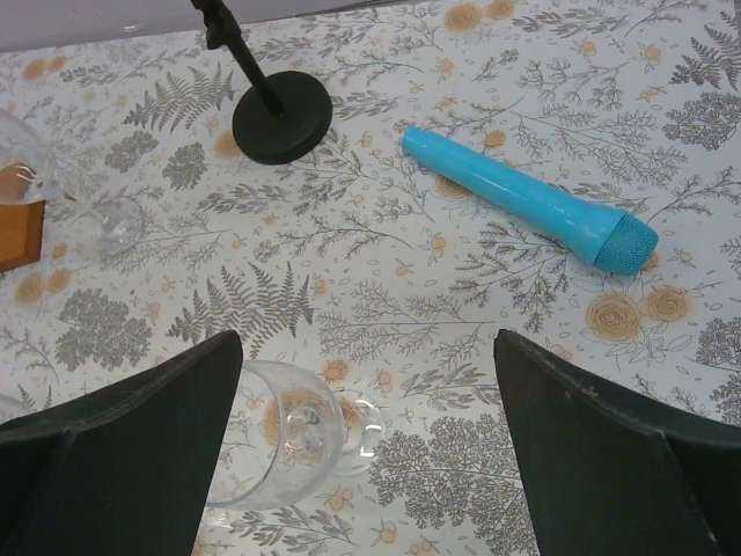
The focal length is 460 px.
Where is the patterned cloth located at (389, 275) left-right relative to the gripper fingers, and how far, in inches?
right by 0.7 inches
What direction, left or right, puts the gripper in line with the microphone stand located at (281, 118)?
left
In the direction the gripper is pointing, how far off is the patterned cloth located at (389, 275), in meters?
0.194 meters
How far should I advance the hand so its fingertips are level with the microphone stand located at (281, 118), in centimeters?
36.7 centimeters
